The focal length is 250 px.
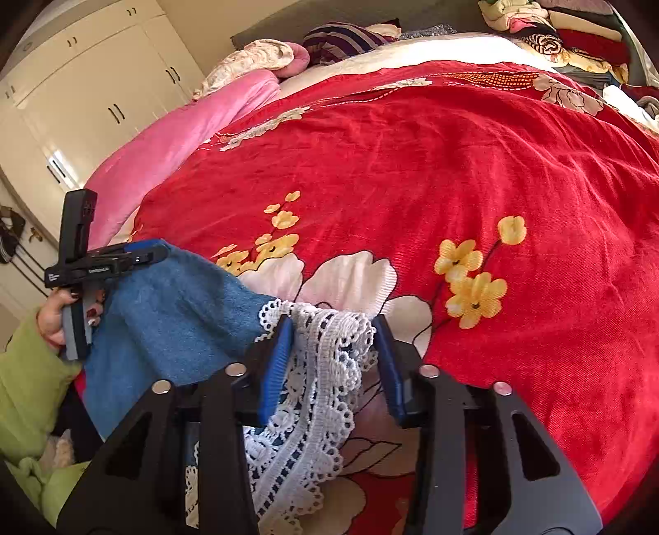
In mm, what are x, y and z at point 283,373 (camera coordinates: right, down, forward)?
(-17, 42, 89)

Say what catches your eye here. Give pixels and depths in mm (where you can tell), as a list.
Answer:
- pants (172, 312): 147 mm
- white lace hem (325, 370)

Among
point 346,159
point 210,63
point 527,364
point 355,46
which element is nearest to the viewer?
point 527,364

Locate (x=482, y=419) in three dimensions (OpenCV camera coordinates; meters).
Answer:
(0.048, 0.049, 0.057)

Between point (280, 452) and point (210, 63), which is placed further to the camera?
point (210, 63)

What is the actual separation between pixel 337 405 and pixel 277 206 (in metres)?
0.171

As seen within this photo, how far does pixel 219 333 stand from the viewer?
0.411 feet

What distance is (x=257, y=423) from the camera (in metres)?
0.061

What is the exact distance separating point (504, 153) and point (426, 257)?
0.324 feet

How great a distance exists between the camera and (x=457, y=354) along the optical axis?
0.087 meters

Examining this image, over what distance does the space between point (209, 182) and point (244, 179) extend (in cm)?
9.2

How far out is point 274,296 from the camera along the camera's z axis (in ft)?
0.467

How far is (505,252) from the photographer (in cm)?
9.8

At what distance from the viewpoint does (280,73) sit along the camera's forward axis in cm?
109.3

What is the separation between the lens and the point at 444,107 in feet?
0.696

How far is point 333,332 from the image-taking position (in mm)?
103

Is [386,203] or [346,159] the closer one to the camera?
[386,203]

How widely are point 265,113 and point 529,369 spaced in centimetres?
65.5
